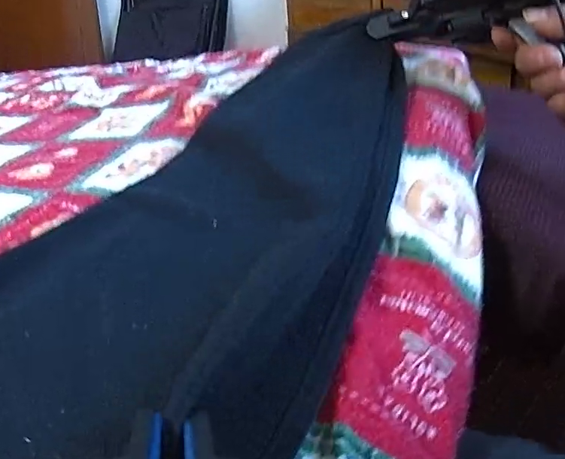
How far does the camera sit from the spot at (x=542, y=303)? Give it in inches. Approximately 10.3 inches.
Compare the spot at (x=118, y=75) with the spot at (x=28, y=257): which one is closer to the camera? The spot at (x=28, y=257).
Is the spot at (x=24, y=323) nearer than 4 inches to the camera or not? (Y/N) N.
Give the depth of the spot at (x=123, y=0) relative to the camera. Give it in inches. Approximately 84.3 inches.
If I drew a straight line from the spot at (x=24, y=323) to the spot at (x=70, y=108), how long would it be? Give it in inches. Approximately 15.9 inches.
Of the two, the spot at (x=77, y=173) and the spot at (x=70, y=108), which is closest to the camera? The spot at (x=77, y=173).
